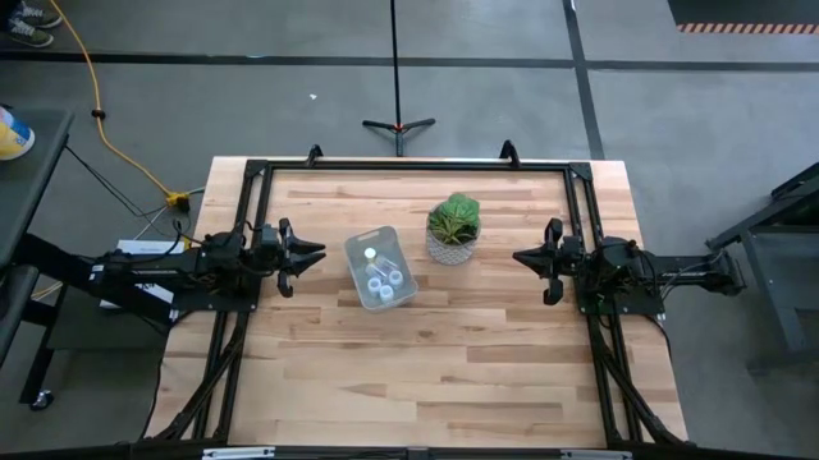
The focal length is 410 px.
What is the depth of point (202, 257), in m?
0.855
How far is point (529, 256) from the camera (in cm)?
88.2
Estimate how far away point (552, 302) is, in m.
0.850
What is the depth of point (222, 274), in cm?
91.0
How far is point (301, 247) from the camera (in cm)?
90.6
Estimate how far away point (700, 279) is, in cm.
90.7
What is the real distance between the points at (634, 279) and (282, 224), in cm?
75.7
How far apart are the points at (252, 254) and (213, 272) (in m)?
0.083
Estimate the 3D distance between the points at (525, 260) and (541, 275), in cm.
4.8
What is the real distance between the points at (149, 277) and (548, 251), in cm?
88.1
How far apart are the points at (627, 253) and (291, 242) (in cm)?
69.1
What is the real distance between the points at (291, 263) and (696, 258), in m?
0.856
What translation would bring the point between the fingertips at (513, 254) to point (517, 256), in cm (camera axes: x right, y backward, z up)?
0.6, 0.9, -0.2
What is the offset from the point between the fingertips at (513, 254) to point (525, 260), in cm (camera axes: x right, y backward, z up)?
2.2, 1.3, -1.0
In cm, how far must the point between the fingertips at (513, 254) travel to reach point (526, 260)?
3.0
